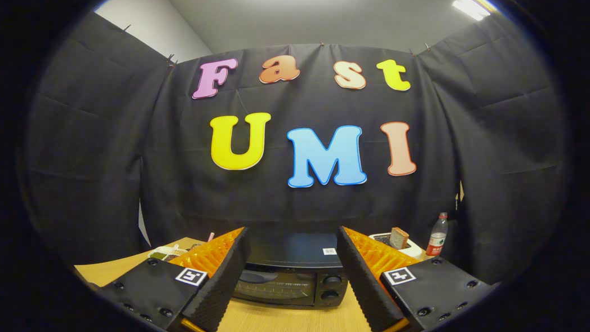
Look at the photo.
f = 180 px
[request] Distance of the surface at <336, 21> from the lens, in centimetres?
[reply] 136.0 centimetres
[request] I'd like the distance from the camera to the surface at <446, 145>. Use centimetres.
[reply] 68.9 centimetres
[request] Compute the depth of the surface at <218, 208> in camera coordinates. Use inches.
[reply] 32.2 inches
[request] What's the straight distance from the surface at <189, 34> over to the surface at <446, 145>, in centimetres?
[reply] 285.6 centimetres
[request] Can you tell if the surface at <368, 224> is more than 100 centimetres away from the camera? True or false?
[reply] False
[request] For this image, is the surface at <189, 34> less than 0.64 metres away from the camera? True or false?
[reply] False
